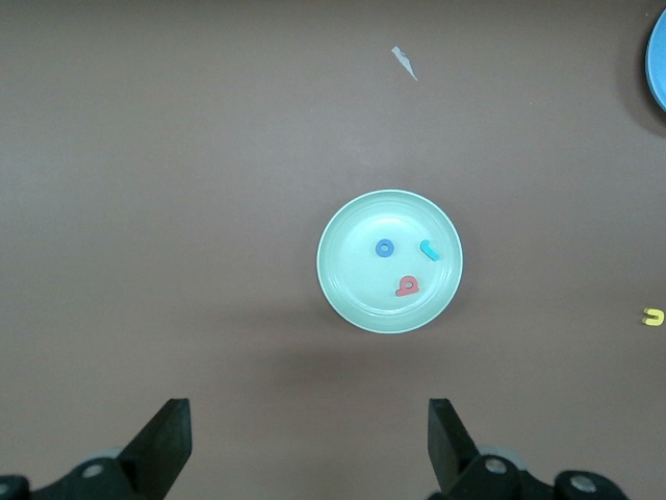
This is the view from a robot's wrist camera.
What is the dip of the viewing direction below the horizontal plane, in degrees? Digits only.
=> 85
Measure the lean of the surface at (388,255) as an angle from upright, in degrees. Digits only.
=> 86
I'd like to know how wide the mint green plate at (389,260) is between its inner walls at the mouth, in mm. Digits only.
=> 185
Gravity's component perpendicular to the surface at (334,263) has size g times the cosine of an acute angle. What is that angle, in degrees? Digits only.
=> 25
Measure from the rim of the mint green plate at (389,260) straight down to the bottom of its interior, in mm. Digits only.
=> 20
